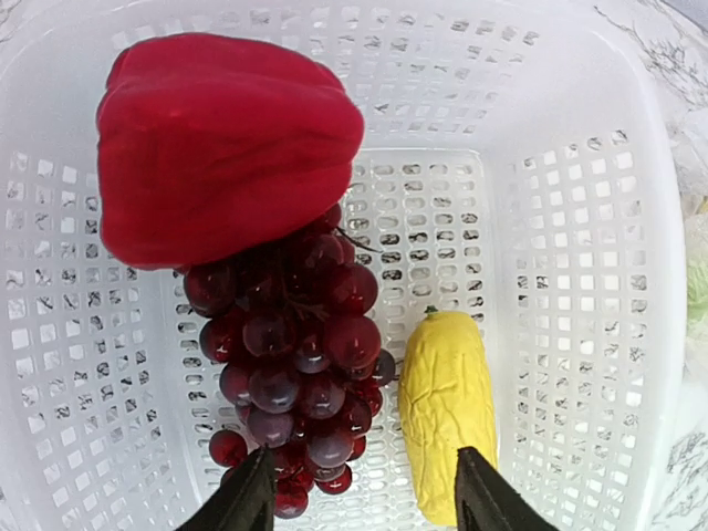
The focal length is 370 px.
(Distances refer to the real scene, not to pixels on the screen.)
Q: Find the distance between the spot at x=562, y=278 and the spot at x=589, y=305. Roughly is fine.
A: 2 centimeters
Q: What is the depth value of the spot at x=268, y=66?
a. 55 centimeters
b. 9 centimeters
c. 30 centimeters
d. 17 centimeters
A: b
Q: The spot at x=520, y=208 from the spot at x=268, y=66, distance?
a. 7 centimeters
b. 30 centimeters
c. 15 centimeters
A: c
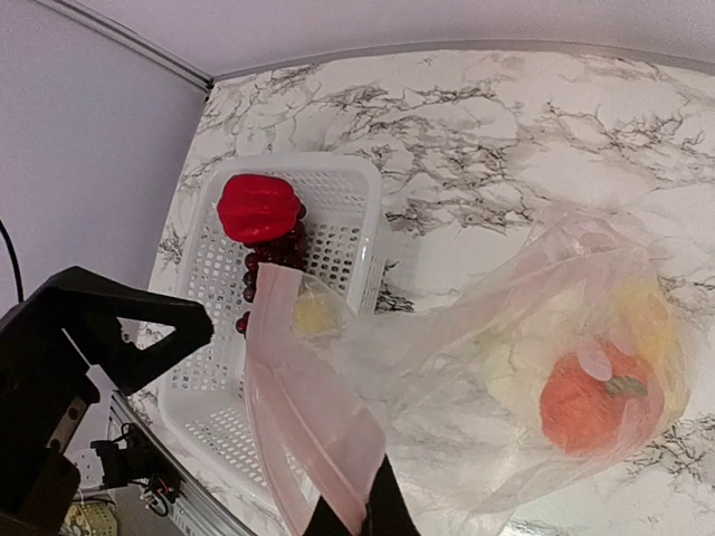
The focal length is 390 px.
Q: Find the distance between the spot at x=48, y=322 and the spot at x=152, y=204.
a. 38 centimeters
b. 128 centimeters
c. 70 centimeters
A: c
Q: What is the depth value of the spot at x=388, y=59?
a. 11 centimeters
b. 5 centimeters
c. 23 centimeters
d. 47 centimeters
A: d
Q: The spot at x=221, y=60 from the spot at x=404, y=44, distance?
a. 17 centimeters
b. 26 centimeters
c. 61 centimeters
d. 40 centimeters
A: d
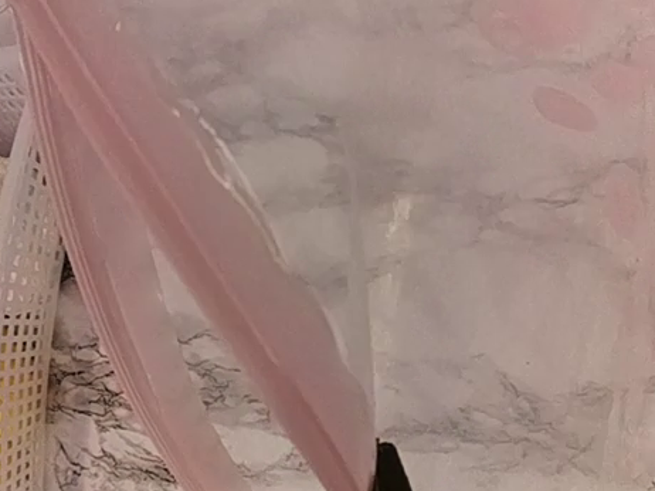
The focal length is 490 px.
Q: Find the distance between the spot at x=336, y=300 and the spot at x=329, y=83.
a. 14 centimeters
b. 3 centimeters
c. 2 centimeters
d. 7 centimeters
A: a
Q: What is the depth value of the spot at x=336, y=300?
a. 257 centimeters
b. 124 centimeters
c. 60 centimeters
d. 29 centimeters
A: d
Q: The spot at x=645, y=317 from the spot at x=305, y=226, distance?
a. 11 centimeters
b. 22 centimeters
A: b
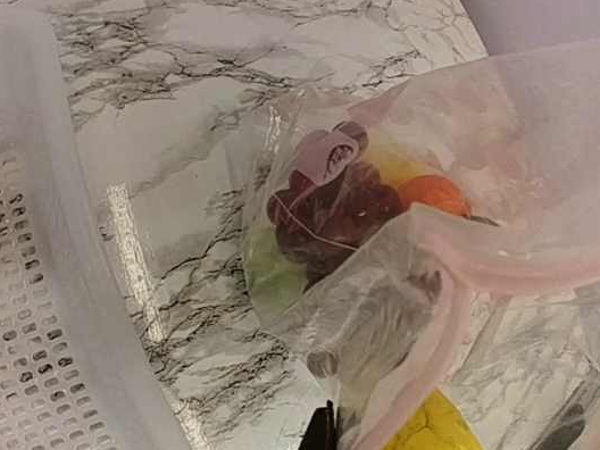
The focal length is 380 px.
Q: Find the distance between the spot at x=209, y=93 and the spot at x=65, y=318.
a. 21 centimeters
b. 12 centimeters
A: a
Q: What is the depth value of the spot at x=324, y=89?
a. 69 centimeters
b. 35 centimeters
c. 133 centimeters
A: b
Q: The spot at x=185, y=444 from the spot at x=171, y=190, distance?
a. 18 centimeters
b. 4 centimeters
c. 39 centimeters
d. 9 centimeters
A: a
